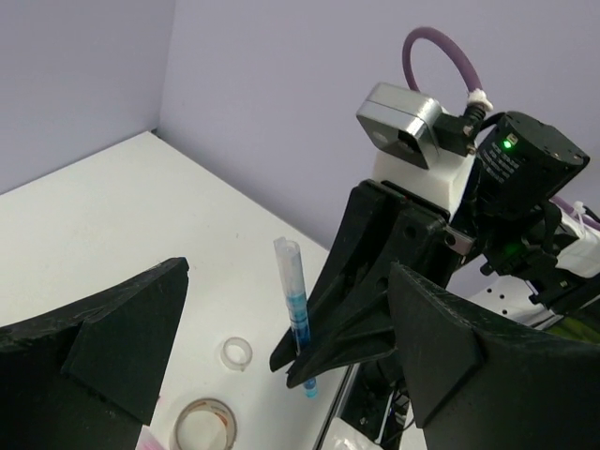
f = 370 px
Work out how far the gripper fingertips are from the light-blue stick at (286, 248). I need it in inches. roughly 1.0 in
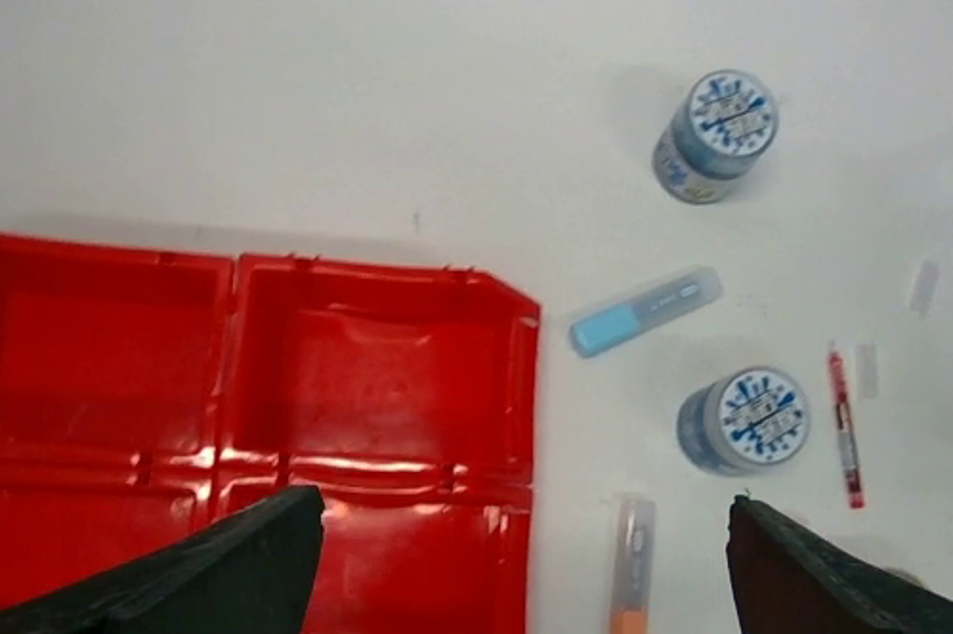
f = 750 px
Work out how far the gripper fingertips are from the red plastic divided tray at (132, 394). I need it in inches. roughly 16.1 in
